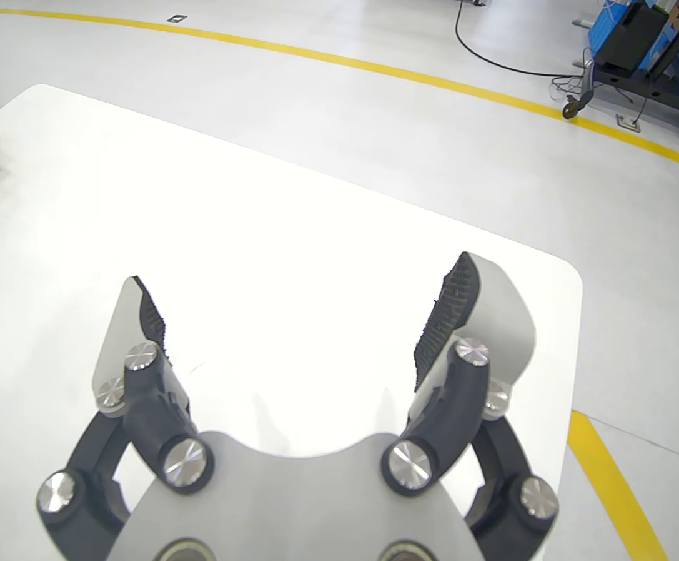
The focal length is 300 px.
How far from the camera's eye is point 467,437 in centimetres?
7.0

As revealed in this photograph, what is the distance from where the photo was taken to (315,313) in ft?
1.070

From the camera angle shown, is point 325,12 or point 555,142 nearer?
point 555,142

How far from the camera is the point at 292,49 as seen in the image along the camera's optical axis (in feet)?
5.657

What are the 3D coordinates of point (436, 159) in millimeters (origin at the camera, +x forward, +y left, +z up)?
(1323, -429, 540)

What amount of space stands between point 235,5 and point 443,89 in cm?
182.4

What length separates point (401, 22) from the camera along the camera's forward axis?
6.418ft

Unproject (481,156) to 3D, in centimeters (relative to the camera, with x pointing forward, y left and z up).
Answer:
(135.0, -63.9, 56.6)

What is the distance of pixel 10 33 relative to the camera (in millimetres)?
1819

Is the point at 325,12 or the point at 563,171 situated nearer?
the point at 563,171

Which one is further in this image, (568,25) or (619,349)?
(568,25)

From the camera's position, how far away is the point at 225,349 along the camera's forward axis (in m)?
0.304

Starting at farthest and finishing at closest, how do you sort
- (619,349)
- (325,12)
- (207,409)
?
(325,12)
(619,349)
(207,409)

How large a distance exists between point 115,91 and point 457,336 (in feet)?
7.302

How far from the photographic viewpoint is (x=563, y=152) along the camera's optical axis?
4.583ft

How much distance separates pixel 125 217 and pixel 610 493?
4.226 ft

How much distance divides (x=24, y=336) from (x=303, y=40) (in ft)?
7.325

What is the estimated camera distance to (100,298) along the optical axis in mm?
317

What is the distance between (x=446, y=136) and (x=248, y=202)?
4.352 feet

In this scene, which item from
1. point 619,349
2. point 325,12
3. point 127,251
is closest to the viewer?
point 127,251

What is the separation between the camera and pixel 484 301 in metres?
0.087

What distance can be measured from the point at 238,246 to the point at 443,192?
108.5 cm

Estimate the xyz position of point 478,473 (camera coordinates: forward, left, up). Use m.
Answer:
(0.273, -0.120, -0.168)
